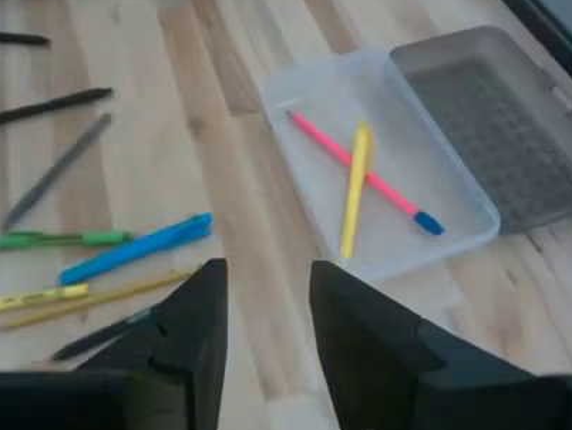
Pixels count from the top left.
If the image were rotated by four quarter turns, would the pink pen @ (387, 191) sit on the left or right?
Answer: Right
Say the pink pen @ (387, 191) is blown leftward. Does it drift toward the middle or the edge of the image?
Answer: The middle
